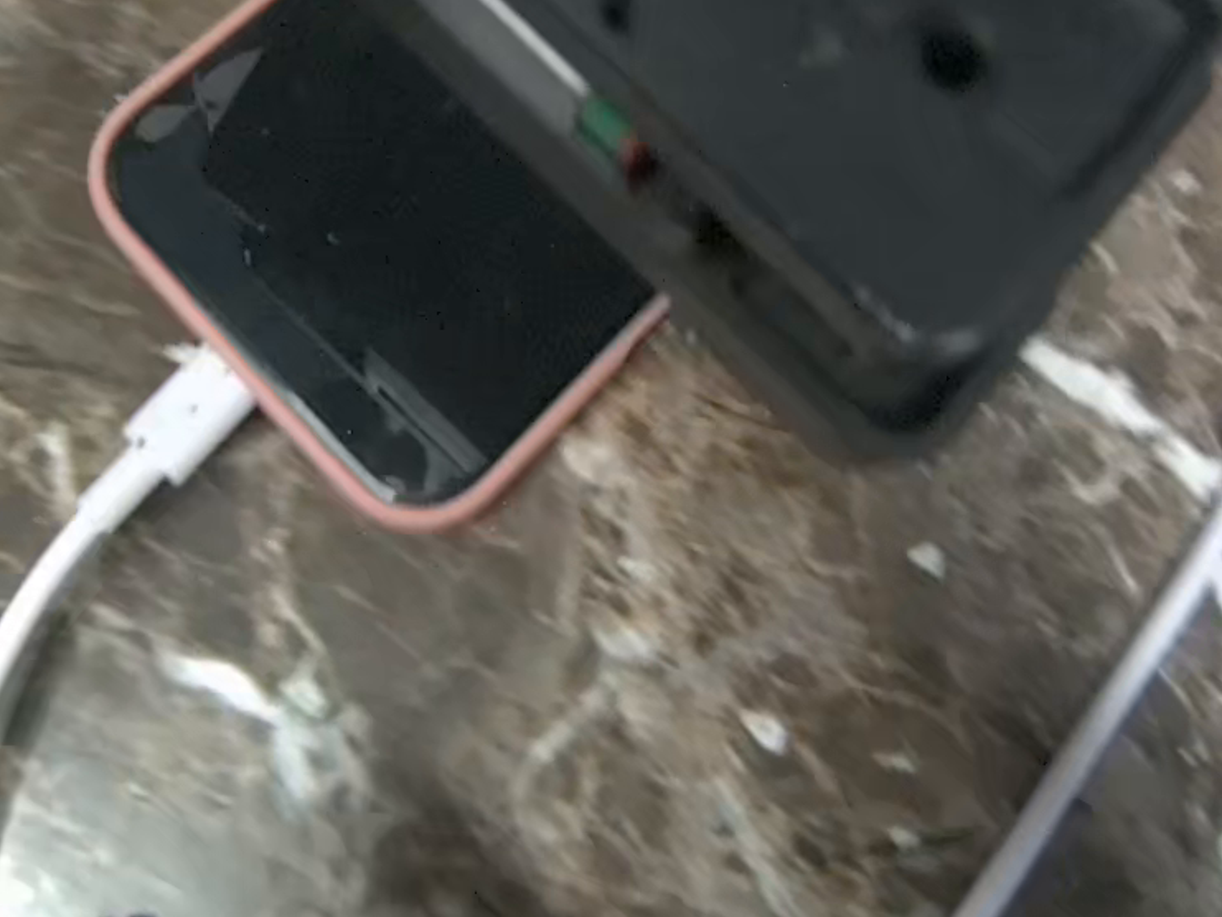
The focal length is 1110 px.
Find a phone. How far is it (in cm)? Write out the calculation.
Pixel: (418, 305)
Endpoints: (168, 65), (549, 441)
Size in the image = sqrt((549 - 168)^2 + (441 - 65)^2) = 535 px
Physical size ≈ 7.7 cm
Depth = focal length * physical size / size in the image = 1110 * 7.7 / 535 = 16.0 cm
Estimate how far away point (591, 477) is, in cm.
15.9
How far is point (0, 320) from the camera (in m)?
0.16
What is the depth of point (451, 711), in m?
0.15
